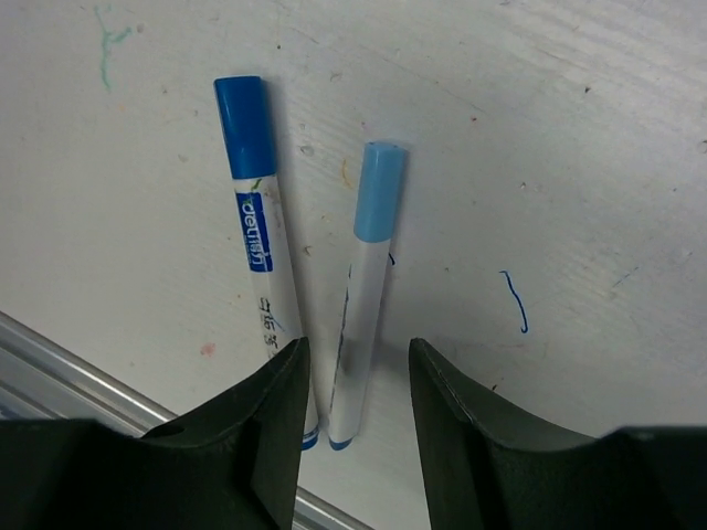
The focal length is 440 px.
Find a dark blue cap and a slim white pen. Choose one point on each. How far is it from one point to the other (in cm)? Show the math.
Dark blue cap: at (241, 96), depth ≈ 13.4 cm
Slim white pen: at (383, 159), depth ≈ 13.3 cm
Gap across the image ≈ 4.8 cm
Depth gap = 13.4 - 13.3 = 0.1 cm
Distance = √(gap across the image² + depth gap²) = √(4.8² + 0.1²) = 4.8 cm
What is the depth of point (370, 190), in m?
0.14
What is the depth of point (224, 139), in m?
0.14
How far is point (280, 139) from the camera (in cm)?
14.7
